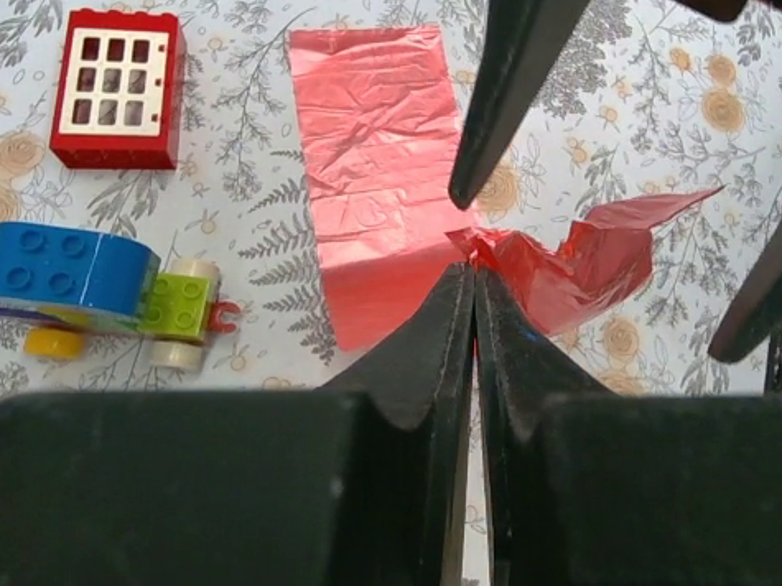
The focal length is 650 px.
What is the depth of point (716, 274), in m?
0.484
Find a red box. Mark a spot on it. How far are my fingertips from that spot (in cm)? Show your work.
Where the fingertips would meet: at (475, 280), depth ≈ 14.9 cm
Red box: at (119, 96), depth ≈ 38.9 cm
Ahead = object depth − fingertip depth = 38.9 − 14.9 = 24.0 cm
Right of the fingertips ≈ -21.8 cm
Down from the fingertips ≈ -8.2 cm
Distance = √(ahead² + right² + down²) = √(24.0² + (-21.8)² + (-8.2)²) = 33.4 cm
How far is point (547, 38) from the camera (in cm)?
15.0
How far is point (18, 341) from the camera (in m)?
0.361
